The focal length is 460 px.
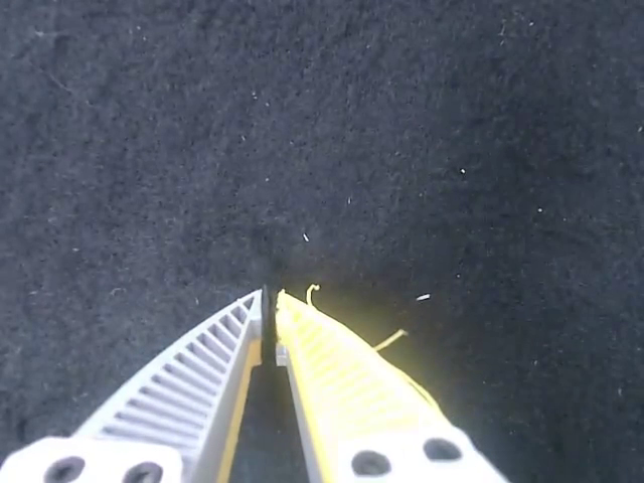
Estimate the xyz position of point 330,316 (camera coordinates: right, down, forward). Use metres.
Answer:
(0.006, 0.024, 0.133)

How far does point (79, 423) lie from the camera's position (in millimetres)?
127

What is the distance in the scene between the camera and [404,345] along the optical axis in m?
0.134

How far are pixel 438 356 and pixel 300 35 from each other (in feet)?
0.339

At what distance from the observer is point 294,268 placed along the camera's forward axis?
13.3 cm

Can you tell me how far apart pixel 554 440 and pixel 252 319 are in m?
0.099

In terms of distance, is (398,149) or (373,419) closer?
(373,419)

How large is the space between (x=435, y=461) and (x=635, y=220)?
11.4cm

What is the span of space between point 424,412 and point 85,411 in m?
0.096

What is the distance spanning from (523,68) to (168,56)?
107 millimetres

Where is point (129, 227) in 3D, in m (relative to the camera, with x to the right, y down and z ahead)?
(-0.051, -0.002, 0.130)

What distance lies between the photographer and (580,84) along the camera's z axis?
0.468ft

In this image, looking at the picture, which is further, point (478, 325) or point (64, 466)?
point (478, 325)

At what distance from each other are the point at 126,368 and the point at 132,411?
0.163 ft

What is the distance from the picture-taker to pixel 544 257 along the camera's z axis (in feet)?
0.455

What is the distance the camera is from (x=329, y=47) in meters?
0.137

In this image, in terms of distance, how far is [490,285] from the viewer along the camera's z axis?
137mm

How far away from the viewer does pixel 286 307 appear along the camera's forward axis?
0.387 feet

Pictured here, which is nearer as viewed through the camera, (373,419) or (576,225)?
(373,419)

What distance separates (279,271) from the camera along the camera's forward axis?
13.3cm

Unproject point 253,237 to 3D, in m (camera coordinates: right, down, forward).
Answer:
(-0.017, 0.001, 0.133)
